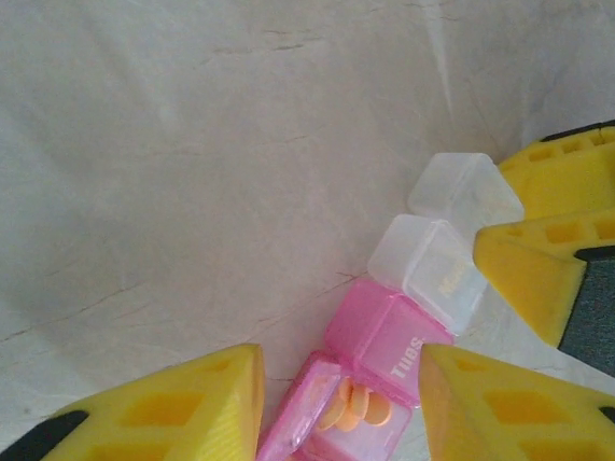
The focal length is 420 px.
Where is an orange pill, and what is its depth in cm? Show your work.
Pixel: (379, 411)
Opposite edges: (376, 424), (382, 395)
Size in pixels = √((382 - 376)² + (424 - 395)²) = 30 px
Physical size ≈ 1.0 cm
Distance from the camera = focal length · physical size / size in pixels = 420 · 1.0 / 30 = 14.0 cm
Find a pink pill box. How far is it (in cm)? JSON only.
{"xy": [377, 333], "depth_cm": 13.0}
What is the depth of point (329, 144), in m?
0.139
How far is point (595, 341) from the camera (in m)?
0.125
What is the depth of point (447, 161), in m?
0.156
